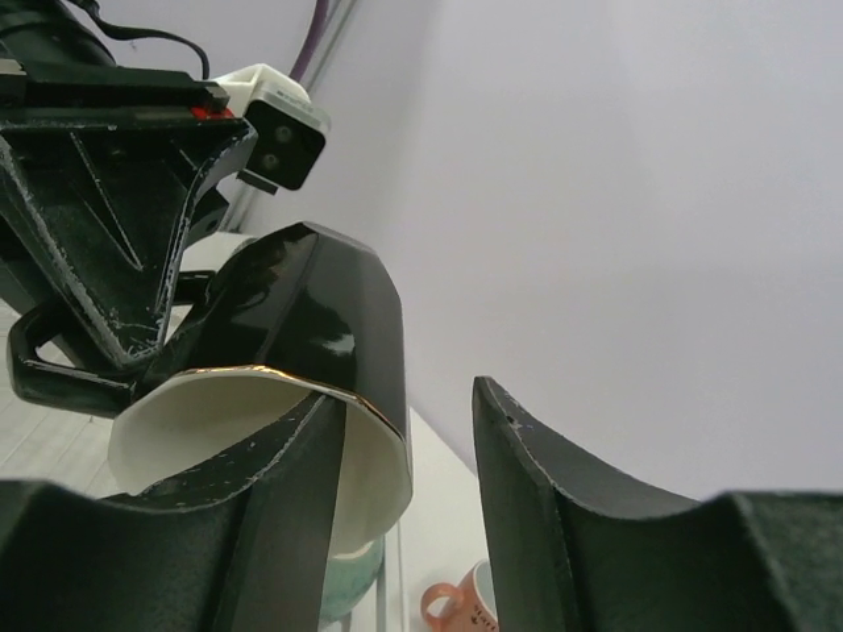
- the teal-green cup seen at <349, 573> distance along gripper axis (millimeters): 9
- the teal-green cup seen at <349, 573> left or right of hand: left
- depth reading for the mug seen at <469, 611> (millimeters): 442
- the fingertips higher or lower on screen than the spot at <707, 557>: higher
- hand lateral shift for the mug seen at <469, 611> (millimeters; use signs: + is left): -45
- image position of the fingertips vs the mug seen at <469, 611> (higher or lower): higher
